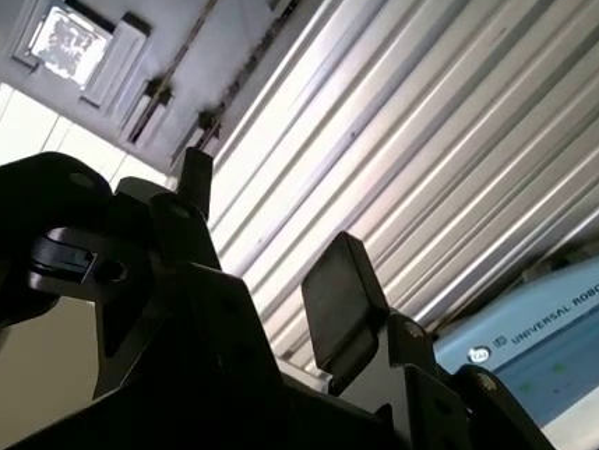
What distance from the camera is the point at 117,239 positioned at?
0.328 ft

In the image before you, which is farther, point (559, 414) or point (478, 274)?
point (559, 414)

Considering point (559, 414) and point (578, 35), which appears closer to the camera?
point (578, 35)

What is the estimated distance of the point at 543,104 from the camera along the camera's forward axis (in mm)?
364

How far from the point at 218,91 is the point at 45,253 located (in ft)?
0.825

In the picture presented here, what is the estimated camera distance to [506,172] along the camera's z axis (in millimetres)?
386

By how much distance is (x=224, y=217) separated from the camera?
1.257 ft

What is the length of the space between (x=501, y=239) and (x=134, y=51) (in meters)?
0.283

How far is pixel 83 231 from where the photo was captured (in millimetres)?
96

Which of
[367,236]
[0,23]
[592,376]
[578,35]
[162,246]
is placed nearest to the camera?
[162,246]

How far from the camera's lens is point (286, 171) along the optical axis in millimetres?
370

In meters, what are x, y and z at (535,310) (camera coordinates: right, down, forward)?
(0.164, 0.060, 0.402)

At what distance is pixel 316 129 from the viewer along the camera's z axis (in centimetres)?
35.7

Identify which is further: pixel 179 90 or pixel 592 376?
pixel 592 376

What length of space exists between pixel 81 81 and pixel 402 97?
19.4 centimetres

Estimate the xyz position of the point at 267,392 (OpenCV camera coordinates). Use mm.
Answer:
(-4, 22, 73)

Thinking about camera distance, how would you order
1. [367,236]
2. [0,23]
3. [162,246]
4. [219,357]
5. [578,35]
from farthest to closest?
[367,236] > [578,35] > [0,23] > [162,246] > [219,357]

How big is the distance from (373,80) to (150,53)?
135mm

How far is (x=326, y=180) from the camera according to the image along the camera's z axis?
37.7cm

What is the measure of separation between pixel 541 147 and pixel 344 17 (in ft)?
0.519

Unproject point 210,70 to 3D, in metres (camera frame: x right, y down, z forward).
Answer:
(-0.053, -0.091, 0.324)

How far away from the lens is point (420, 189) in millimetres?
386

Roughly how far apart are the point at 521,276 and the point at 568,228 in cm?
4.7
